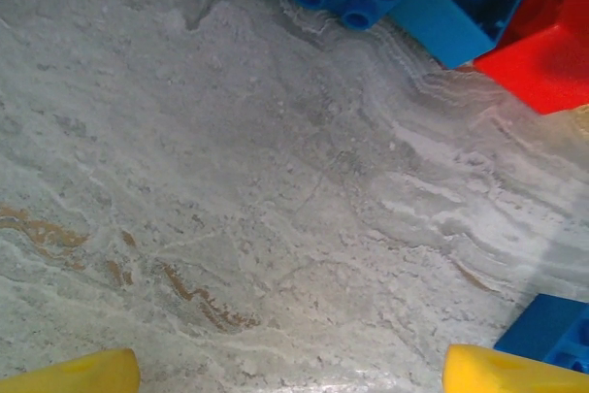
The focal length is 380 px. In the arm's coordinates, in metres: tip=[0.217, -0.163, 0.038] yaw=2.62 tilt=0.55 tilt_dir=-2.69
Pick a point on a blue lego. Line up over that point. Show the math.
Blue lego: pixel (550, 336)
Spot straight below the gripper: (261, 338)
Offset right in the image ≈ 0.102 m
Offset up in the image ≈ -0.005 m
Image right, in the arm's axes = (cos(yaw), sin(yaw)) = (cos(2.62), sin(2.62)) = (-0.867, 0.498)
Image up, in the arm's axes = (-sin(yaw), cos(yaw)) = (-0.498, -0.867)
Move = offset right * image right + offset up * image up = 0.102 * (-0.867, 0.498) + (-0.005) * (-0.498, -0.867) = (-0.086, 0.055) m
Target = tip + move = (0.217, -0.163) + (-0.086, 0.055) = (0.131, -0.108) m
Length of the move = sqrt((-0.086)^2 + 0.055^2) = 0.102 m
Lined up already (within 0.02 m)? 0.102 >= 0.02, so no
